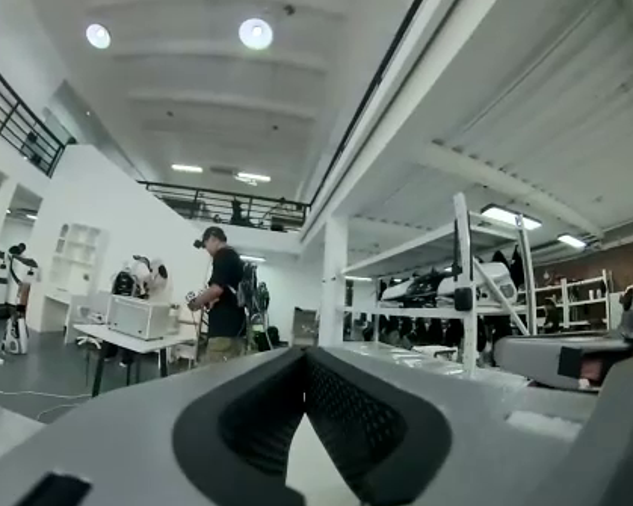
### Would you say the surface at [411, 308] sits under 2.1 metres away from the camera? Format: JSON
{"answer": true}

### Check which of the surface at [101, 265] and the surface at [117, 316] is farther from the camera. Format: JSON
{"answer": "surface at [101, 265]"}

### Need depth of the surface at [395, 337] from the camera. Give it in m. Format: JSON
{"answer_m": 2.5}

